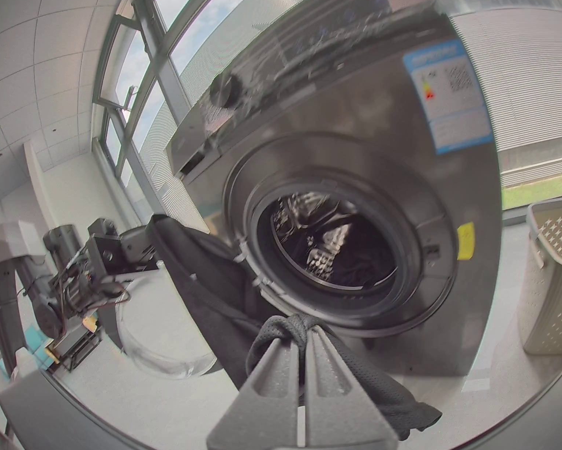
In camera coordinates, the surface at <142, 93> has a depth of 147.2 cm.
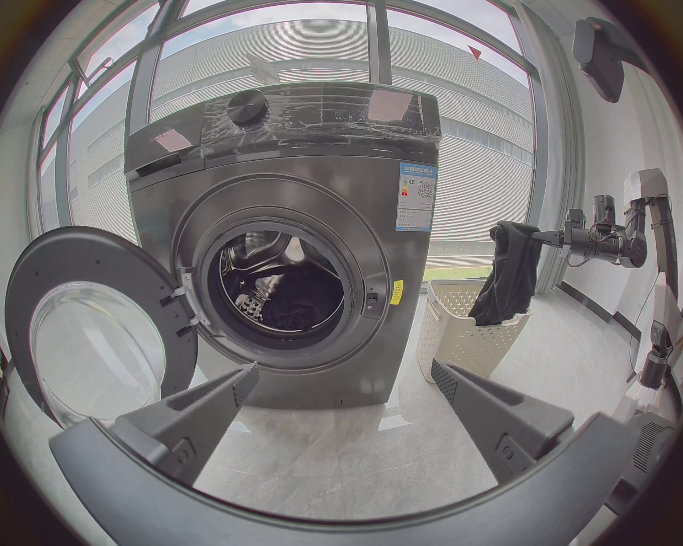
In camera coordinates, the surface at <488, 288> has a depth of 42.4 cm.
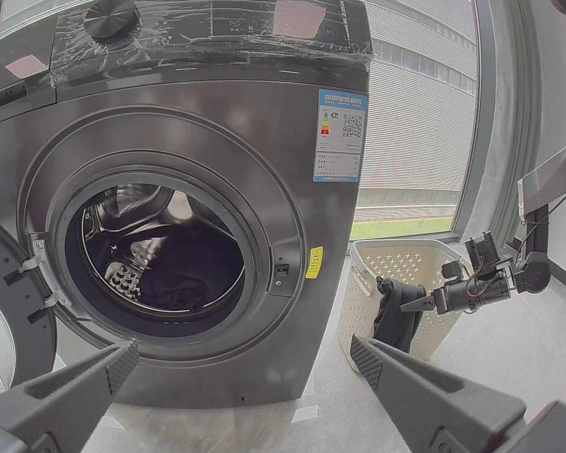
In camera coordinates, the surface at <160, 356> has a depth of 36.3 cm.
